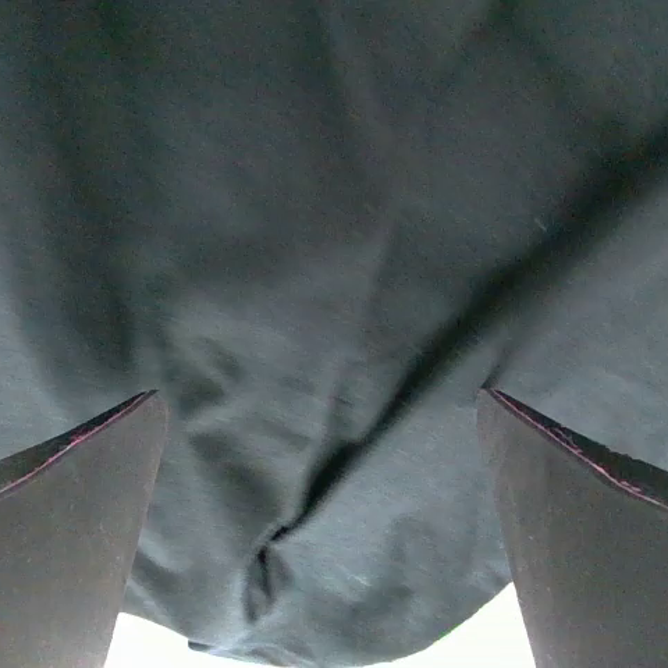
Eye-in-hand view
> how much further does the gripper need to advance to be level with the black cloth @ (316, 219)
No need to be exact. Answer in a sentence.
The approach depth from the fingertips to the black cloth @ (316, 219) is about 0.02 metres.
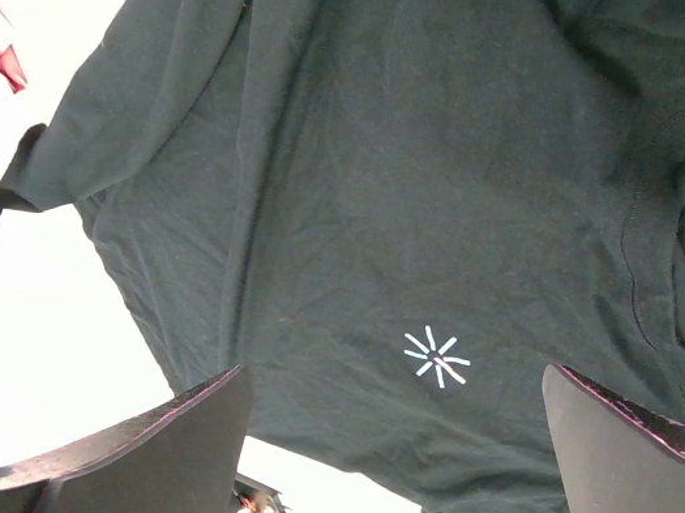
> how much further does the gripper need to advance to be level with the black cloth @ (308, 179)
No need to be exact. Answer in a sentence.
The approach depth from the fingertips to the black cloth @ (308, 179) is about 0.20 metres.
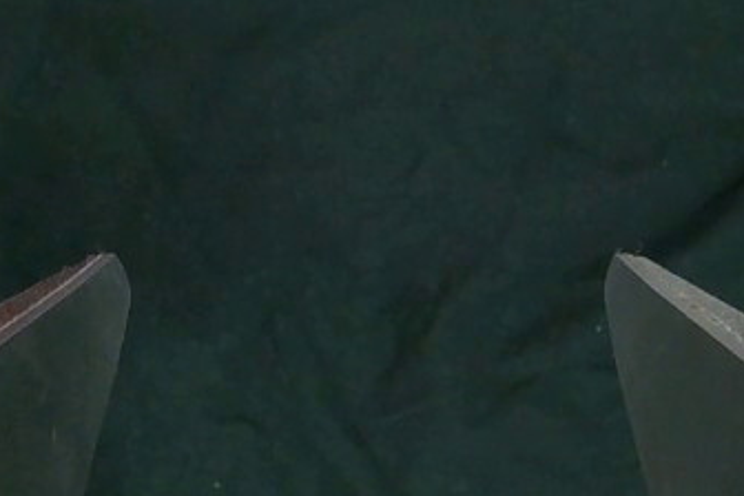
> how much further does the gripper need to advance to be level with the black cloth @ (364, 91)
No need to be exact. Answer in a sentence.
The approach depth from the fingertips to the black cloth @ (364, 91) is about 0.19 metres.
